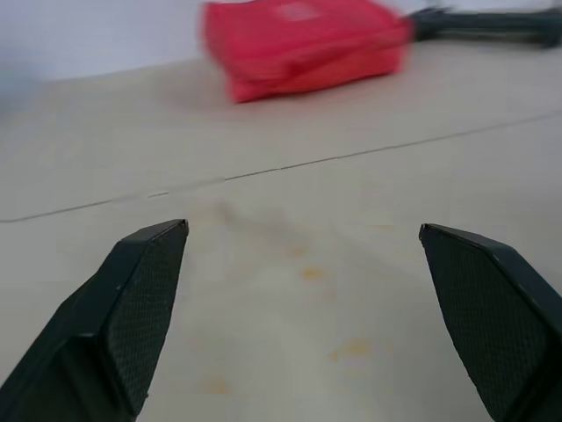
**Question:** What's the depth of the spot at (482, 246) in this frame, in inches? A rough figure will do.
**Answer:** about 3 inches

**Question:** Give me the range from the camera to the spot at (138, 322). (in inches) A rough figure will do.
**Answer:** about 3 inches

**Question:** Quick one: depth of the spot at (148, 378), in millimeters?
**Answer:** about 71 millimeters

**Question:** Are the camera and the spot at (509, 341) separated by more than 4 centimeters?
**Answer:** yep

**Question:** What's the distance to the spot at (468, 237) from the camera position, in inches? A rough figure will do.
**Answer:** about 3 inches

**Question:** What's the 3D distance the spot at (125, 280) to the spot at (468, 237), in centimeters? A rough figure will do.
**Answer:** about 8 centimeters

